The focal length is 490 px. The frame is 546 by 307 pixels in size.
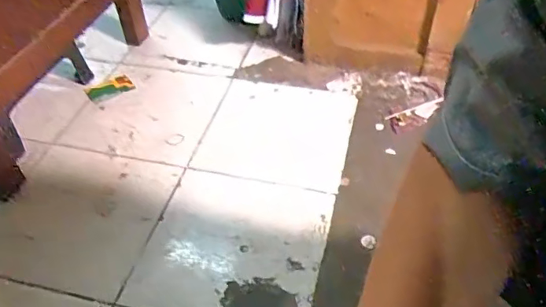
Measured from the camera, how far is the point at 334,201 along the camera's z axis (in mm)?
868

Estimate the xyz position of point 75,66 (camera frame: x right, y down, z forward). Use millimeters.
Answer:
(-431, -189, 1069)

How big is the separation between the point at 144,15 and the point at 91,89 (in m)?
0.273

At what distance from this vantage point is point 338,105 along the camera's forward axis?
3.398 feet

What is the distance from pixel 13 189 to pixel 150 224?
24.8cm

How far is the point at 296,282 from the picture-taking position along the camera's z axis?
2.479 feet

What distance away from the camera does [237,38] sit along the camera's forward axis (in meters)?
1.172

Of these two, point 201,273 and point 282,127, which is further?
point 282,127

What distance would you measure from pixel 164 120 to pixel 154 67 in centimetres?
17.6

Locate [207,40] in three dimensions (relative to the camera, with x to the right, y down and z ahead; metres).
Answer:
(-0.158, -0.272, 1.182)

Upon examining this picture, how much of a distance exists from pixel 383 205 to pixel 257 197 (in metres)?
0.222

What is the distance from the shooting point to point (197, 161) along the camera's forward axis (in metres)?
0.934

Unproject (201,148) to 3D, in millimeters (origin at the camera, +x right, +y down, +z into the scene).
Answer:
(-141, -10, 959)

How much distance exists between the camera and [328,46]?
1.073 metres

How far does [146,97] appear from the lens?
1.055 m

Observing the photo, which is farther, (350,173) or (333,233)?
(350,173)

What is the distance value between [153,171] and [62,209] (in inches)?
6.62

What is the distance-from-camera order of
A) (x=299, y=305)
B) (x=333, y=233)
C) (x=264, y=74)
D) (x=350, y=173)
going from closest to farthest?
(x=299, y=305) < (x=333, y=233) < (x=350, y=173) < (x=264, y=74)

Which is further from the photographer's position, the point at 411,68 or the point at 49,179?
the point at 411,68

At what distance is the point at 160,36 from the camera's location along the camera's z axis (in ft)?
3.970

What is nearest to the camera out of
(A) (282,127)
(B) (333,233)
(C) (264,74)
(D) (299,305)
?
(D) (299,305)

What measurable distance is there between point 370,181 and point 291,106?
0.252 m

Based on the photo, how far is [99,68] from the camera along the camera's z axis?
1.122 meters
